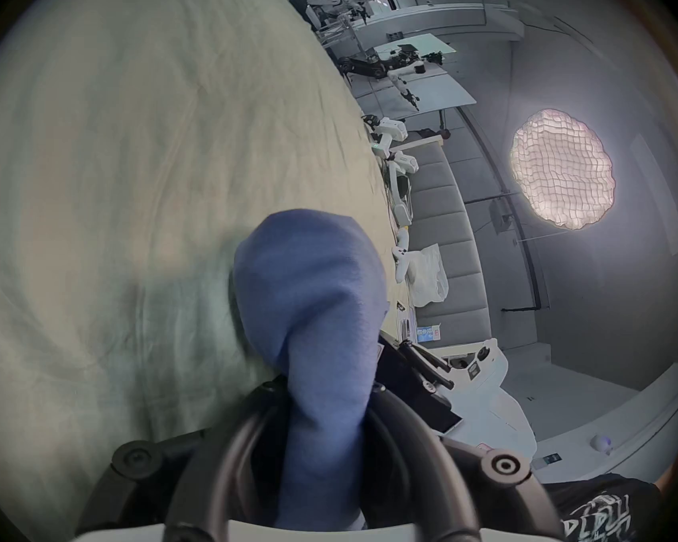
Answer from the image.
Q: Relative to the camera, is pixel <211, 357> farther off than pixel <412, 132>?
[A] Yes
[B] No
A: B
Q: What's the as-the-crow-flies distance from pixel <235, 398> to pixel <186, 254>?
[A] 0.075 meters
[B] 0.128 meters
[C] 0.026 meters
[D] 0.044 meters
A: A
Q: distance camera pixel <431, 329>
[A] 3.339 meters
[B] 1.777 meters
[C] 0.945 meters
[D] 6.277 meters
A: C
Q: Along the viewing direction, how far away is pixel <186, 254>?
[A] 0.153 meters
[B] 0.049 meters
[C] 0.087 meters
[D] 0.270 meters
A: C
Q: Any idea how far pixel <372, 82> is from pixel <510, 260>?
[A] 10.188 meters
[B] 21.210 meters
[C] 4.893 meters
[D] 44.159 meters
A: C
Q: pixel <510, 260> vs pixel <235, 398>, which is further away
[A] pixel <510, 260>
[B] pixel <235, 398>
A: A
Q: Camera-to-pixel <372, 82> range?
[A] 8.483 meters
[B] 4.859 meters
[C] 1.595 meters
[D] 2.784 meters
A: D
